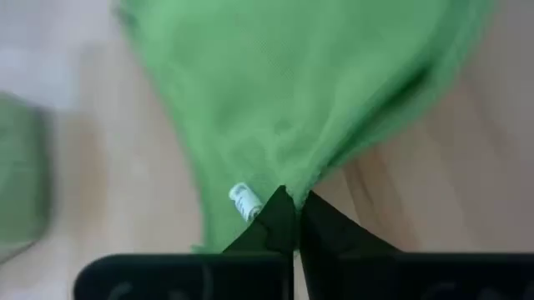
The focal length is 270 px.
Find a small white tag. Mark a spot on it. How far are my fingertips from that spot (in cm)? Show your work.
Where the fingertips would meet: at (294, 199), depth ≈ 11.0 cm
Small white tag: at (243, 201), depth ≈ 14.5 cm
Forward = object depth − fingertip depth = 14.5 − 11.0 = 3.5 cm
Right of the fingertips ≈ -2.4 cm
Down from the fingertips ≈ 0.7 cm
Total distance = √(forward² + right² + down²) = √(3.5² + (-2.4)² + 0.7²) = 4.3 cm
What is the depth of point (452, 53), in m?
0.130
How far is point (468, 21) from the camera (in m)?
0.131
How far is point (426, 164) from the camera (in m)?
0.130
